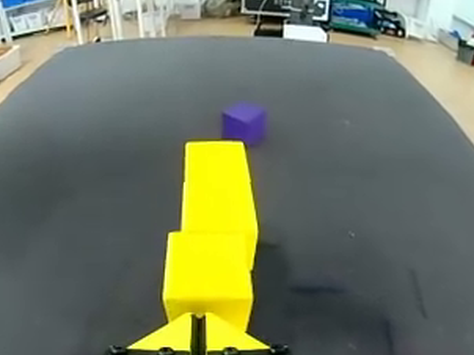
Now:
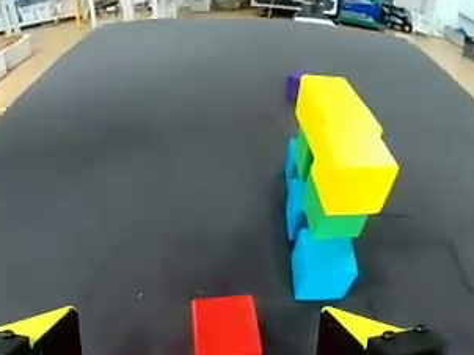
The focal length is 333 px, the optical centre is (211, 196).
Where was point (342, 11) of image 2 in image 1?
[334, 17]
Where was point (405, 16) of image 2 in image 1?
[398, 20]
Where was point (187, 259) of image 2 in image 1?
[77, 332]
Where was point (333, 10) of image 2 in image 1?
[324, 16]
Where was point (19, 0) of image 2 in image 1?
[11, 10]
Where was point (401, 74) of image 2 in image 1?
[368, 95]
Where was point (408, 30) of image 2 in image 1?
[401, 35]
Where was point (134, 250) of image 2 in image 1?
[33, 317]
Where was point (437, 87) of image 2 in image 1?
[409, 108]
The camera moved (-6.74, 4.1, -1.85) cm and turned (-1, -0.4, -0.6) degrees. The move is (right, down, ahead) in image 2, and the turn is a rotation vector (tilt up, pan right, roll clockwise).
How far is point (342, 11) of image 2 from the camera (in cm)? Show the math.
Match in image 1: (334, 17)
Lens distortion: too large to triangulate
Depth by eye ≈ 325.7 cm
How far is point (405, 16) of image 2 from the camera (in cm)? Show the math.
Match in image 1: (398, 20)
Lens distortion: too large to triangulate
Depth by eye ≈ 323.6 cm
